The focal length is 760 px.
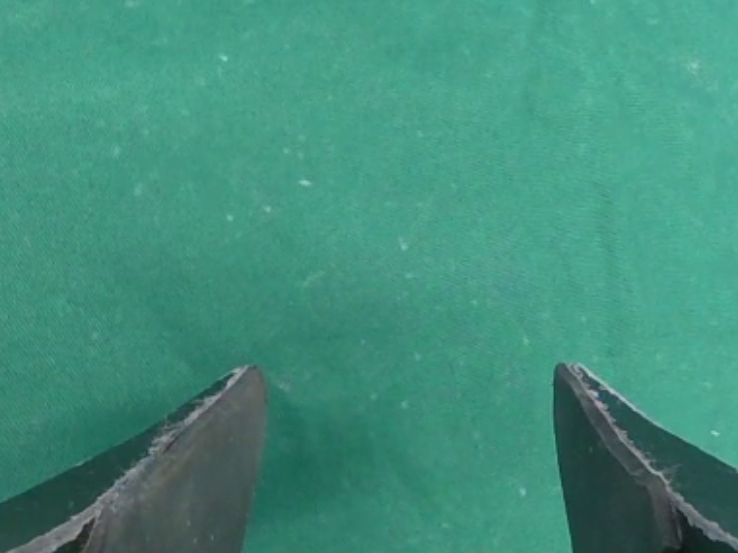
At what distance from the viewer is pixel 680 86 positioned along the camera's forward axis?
0.249m

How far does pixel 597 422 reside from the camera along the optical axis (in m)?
0.109

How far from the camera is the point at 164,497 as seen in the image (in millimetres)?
97

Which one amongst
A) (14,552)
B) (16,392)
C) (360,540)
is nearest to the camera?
(14,552)

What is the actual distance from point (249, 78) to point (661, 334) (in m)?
0.150

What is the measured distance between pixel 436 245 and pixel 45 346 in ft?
0.334

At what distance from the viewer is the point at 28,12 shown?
18.5 cm

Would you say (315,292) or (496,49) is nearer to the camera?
(315,292)

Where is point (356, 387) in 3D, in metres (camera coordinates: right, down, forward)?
(-0.003, 0.030, 0.206)

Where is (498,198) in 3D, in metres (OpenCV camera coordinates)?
(0.039, -0.023, 0.223)

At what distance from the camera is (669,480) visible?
8.7 cm

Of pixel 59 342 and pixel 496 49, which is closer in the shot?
pixel 59 342

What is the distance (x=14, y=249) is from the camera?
18.2 centimetres

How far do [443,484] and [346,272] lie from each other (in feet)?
0.214

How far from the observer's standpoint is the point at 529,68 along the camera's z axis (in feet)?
0.750

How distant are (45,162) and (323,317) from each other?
0.076 m

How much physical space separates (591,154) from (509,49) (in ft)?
0.138

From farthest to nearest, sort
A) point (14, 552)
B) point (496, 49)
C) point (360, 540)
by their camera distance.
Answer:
point (496, 49)
point (360, 540)
point (14, 552)

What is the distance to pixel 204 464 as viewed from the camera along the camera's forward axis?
0.372ft

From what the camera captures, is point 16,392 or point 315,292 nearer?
point 16,392

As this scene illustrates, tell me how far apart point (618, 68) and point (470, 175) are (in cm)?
6.8

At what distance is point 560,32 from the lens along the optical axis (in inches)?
9.18

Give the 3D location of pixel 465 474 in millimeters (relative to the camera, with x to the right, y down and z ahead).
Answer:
(27, 56, 214)
